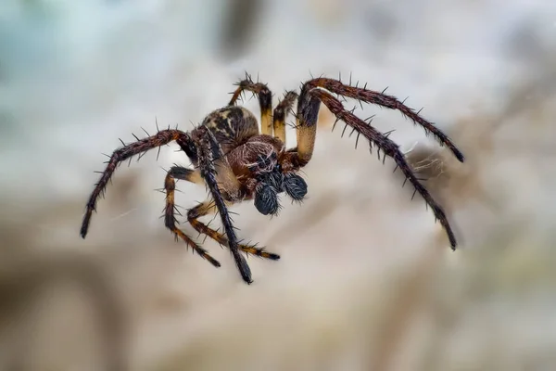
The distance of the point at (367, 228) from the spider near (264, 159) is about 0.3 inches.
As the crow flies, the point at (326, 154) to the point at (74, 287) is 0.8 inches.
The z-distance from the camera to the point at (74, 287) is 1.9 inches.
The spider near (264, 159) lies at roughly 2.0 inches from the camera.
The camera sees the point at (451, 260) at a depth of 1.8 inches.
